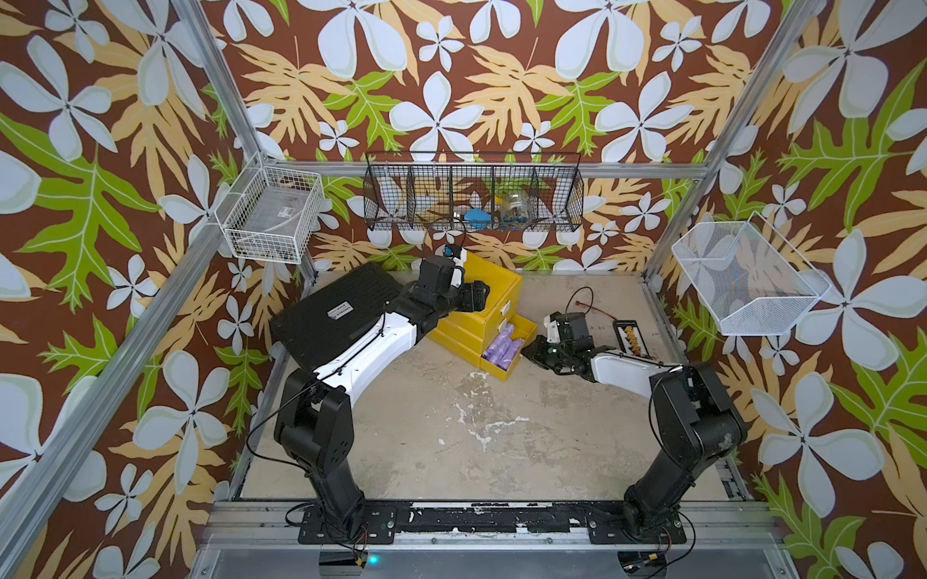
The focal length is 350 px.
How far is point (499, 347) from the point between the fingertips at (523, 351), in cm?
6.5
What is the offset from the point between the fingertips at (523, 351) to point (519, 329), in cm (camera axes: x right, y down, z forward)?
-0.1, -5.9, 6.2
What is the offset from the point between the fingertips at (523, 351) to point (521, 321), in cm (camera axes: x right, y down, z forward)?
0.5, -8.1, 6.0
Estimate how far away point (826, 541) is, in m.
0.652
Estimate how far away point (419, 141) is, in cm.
91.3
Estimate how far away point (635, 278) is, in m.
1.243
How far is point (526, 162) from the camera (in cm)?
95.8
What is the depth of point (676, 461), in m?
0.510
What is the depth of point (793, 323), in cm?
71.0
